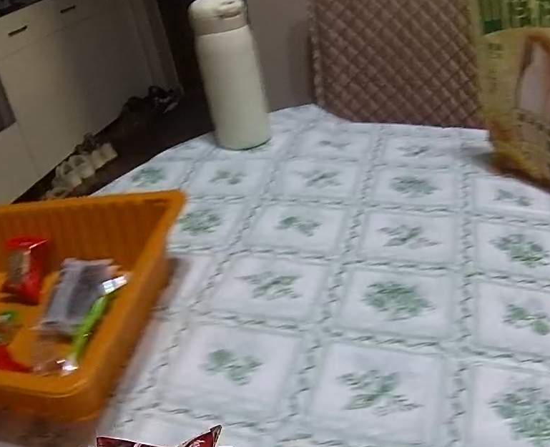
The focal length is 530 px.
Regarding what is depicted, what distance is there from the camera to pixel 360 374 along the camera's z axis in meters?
0.331

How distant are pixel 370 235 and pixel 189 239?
166 millimetres

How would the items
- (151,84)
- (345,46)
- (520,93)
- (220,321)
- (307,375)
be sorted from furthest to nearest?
(151,84)
(345,46)
(520,93)
(220,321)
(307,375)

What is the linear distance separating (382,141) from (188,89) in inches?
115.12

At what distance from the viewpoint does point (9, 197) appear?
7.086 feet

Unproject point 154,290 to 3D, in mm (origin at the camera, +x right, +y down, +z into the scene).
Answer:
(-93, 52, 405)

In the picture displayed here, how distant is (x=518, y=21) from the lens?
43.1 cm

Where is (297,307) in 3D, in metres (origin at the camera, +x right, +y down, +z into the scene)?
(0.017, 0.062, 0.393)

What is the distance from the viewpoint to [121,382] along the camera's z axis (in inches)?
13.66

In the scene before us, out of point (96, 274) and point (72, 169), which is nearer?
point (96, 274)

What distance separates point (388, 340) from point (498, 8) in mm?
321

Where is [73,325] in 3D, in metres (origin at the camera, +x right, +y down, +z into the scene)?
(-0.152, 0.076, 0.379)

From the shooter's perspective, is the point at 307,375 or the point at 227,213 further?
the point at 227,213

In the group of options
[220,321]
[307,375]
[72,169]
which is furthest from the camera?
[72,169]

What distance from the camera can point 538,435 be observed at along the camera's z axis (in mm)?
274

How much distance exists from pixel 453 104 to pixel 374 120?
0.636ft

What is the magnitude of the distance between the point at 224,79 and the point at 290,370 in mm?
384

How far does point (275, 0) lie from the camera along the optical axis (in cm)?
139.9

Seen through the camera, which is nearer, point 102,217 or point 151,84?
point 102,217

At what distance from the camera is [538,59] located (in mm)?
437

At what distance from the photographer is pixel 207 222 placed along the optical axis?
1.682 feet

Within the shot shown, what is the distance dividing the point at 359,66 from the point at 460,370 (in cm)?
98.6

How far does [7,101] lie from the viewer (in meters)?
2.116
